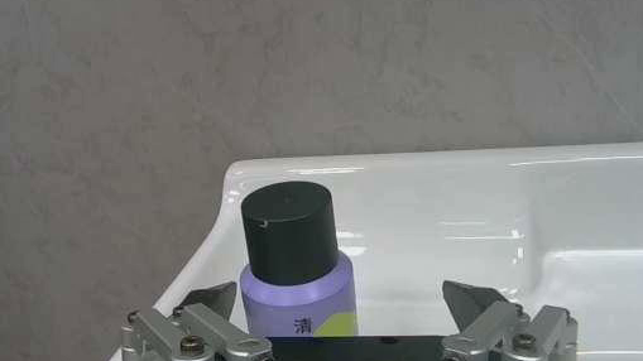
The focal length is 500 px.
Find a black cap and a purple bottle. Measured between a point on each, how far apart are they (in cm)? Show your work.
Black cap: at (289, 224), depth ≈ 17.2 cm
Purple bottle: at (297, 289), depth ≈ 17.7 cm
Gap in the image plane ≈ 2.4 cm
Depth gap = 17.7 - 17.2 = 0.5 cm
Straight-line distance = √(gap in the image plane² + depth gap²) = √(2.4² + 0.5²) = 2.5 cm
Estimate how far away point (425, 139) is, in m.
0.360
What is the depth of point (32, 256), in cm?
49.3
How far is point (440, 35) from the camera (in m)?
0.331
